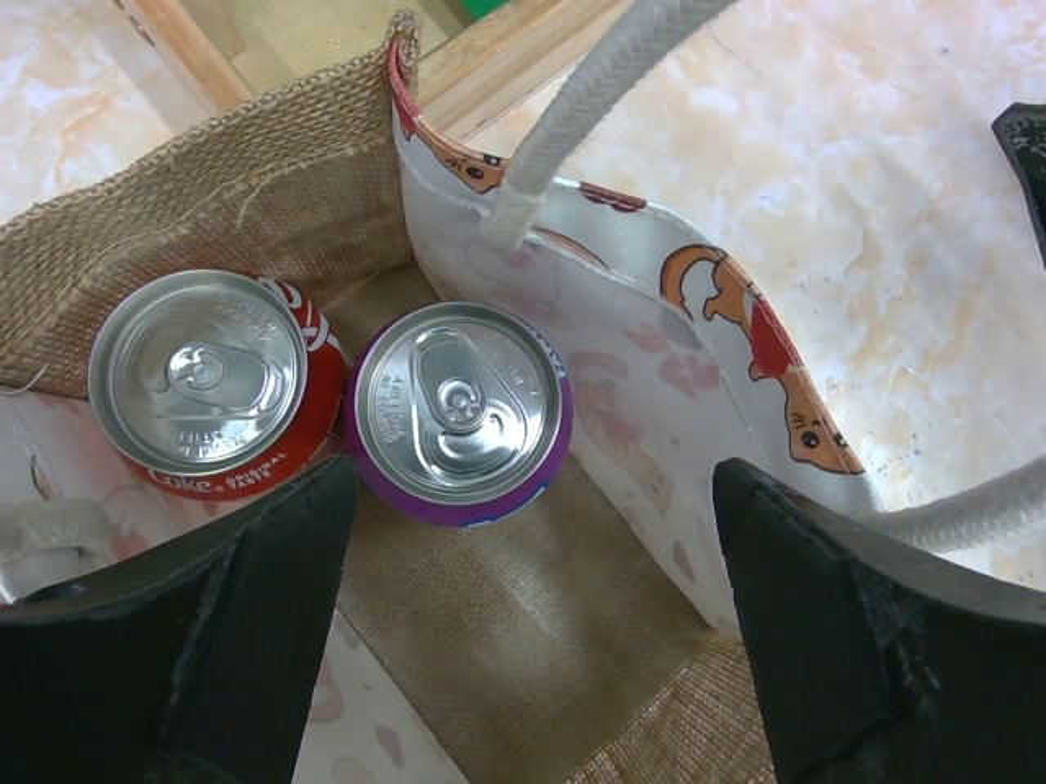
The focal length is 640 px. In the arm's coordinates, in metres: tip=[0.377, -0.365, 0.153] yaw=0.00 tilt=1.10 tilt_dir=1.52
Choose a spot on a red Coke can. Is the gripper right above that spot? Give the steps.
Red Coke can: at (196, 386)
Spot straight below the gripper: (529, 483)
Offset right in the picture: about -0.085 m
Offset up in the picture: about 0.023 m
Picture right, in the arm's axes = (cos(yaw), sin(yaw)) = (cos(0.00), sin(0.00)) = (1.000, 0.000)
Picture up, in the arm's axes = (-sin(yaw), cos(yaw)) = (0.000, 1.000)
Move = offset right * picture right + offset up * picture up = -0.085 * (1.000, 0.000) + 0.023 * (0.000, 1.000) = (-0.085, 0.023) m
Target = tip + move = (0.377, -0.365) + (-0.085, 0.023) = (0.292, -0.342) m
Length of the move = sqrt((-0.085)^2 + 0.023^2) = 0.088 m
Lined up (within 0.02 m)? 0.088 >= 0.02, so no
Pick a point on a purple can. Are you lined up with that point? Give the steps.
Purple can: at (464, 407)
Spot straight below the gripper: (529, 483)
Offset right in the picture: about -0.017 m
Offset up in the picture: about 0.019 m
Picture right, in the arm's axes = (cos(yaw), sin(yaw)) = (cos(0.00), sin(0.00)) = (1.000, 0.000)
Picture up, in the arm's axes = (-sin(yaw), cos(yaw)) = (0.000, 1.000)
Move = offset right * picture right + offset up * picture up = -0.017 * (1.000, 0.000) + 0.019 * (0.000, 1.000) = (-0.017, 0.019) m
Target = tip + move = (0.377, -0.365) + (-0.017, 0.019) = (0.360, -0.346) m
Length of the move = sqrt((-0.017)^2 + 0.019^2) = 0.025 m
Lined up (within 0.02 m)? 0.025 >= 0.02, so no
